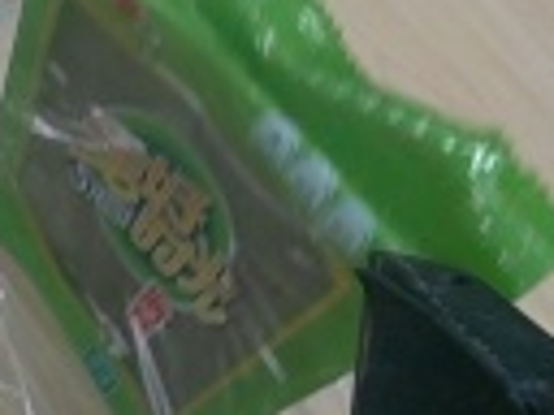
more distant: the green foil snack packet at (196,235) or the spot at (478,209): the green foil snack packet at (196,235)
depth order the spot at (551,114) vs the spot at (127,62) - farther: the spot at (551,114)
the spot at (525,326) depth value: 3.6 inches
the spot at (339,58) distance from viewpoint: 6.5 inches
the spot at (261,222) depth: 7.0 inches
